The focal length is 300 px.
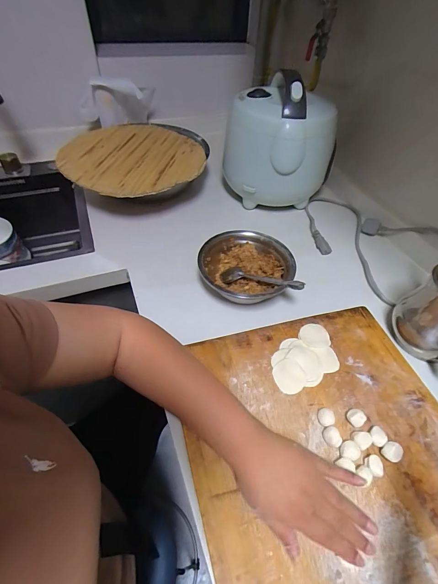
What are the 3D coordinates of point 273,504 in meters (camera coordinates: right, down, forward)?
(0.055, 0.215, 0.302)

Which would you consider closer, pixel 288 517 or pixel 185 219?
pixel 288 517

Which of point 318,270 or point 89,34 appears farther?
point 89,34

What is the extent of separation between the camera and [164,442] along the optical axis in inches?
43.69

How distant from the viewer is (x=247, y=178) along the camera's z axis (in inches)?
26.88

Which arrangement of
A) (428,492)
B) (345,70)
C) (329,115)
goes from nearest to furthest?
(428,492) < (329,115) < (345,70)

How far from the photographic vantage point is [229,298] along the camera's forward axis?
1.794ft

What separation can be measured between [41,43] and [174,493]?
133.6 cm

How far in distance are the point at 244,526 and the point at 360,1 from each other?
0.964 metres

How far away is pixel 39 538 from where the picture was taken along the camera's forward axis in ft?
0.727

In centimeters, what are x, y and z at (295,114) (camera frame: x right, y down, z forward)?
(15.1, -35.2, 59.4)

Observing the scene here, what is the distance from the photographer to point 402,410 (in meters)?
0.414

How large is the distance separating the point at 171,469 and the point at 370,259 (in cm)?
94.6

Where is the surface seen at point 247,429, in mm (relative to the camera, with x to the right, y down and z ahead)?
(31, 151, 328)

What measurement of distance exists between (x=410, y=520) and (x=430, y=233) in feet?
1.736

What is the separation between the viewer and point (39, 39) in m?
0.703

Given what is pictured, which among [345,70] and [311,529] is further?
[345,70]

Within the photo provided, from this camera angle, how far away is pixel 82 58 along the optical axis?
28.57 inches

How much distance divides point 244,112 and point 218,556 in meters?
0.716

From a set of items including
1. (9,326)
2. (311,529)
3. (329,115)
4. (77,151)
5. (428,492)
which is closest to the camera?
(9,326)

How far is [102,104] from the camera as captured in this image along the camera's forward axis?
0.797 meters

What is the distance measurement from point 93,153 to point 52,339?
576mm

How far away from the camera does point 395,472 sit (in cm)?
36.1
